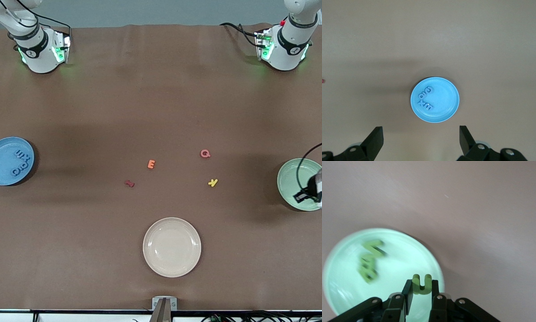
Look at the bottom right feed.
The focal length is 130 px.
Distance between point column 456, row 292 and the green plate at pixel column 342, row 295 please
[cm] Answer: roughly 21.4cm
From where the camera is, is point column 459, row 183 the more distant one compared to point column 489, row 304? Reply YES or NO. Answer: NO
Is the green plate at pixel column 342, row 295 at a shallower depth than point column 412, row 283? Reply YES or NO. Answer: NO
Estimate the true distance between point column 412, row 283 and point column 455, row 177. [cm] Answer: roughly 18.1cm
